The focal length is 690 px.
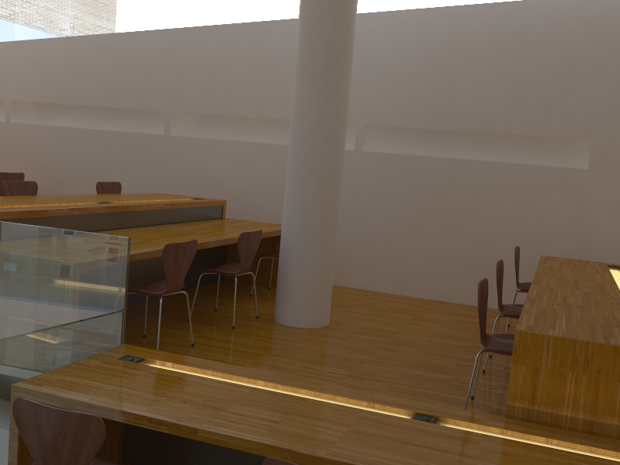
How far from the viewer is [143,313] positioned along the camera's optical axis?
204 inches

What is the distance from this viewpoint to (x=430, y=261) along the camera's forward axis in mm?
6662

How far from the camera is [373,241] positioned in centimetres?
685

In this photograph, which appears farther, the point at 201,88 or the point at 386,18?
the point at 201,88

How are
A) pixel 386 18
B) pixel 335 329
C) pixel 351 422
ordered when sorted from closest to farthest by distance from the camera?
pixel 351 422 < pixel 335 329 < pixel 386 18

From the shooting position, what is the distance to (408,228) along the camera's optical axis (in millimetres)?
6716

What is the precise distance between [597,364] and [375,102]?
4405 mm

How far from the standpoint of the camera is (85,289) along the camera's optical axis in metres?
3.59

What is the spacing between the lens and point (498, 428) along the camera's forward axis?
2.76 meters

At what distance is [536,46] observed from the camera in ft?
20.3

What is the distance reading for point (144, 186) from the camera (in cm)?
774

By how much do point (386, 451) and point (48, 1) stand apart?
7495 millimetres

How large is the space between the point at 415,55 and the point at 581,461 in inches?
189

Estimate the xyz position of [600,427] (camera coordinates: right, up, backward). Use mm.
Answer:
(1186, -796, -2781)

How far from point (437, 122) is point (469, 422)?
421 cm

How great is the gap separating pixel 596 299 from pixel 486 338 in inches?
28.1

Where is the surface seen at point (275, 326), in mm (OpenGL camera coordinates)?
(-252, -695, -5111)

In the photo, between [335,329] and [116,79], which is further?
[116,79]

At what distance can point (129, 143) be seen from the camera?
25.5 ft

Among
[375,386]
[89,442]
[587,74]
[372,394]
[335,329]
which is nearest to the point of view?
[89,442]

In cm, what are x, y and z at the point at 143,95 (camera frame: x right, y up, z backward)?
(-183, 152, -766)

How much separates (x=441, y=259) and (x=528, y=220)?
0.90 meters
